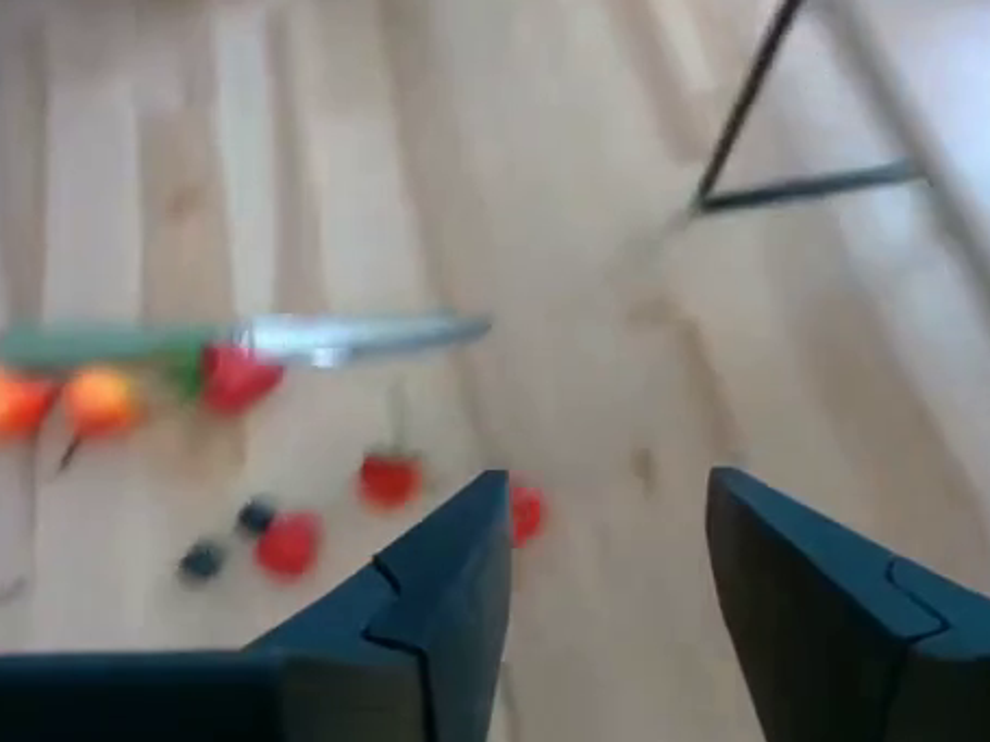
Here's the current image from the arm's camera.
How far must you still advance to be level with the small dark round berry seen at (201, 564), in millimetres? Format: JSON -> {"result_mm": 145}
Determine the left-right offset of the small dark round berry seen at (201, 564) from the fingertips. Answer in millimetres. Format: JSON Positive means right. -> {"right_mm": -154}
